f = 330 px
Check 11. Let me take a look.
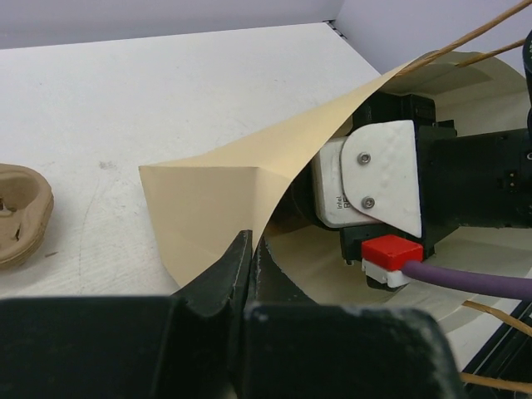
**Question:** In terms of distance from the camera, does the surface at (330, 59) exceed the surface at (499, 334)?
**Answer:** Yes

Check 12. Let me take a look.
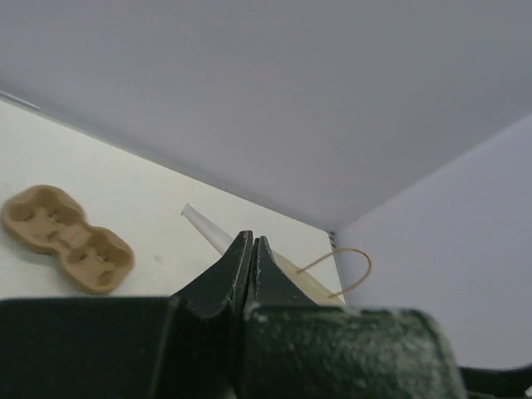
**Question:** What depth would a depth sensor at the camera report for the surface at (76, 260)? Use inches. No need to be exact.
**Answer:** 21

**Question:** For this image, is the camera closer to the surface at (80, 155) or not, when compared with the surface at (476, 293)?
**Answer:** Yes

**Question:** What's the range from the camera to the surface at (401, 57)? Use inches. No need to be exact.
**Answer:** 27

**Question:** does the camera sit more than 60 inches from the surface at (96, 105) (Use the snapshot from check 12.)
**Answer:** No

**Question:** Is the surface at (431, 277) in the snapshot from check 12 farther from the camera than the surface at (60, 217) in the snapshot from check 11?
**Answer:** Yes

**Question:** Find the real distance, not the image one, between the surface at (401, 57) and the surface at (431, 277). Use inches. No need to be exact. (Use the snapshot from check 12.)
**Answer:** 23

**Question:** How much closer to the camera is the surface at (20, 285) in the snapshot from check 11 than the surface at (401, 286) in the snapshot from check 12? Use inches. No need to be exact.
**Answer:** 26

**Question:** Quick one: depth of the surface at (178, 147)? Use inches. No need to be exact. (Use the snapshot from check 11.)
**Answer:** 18

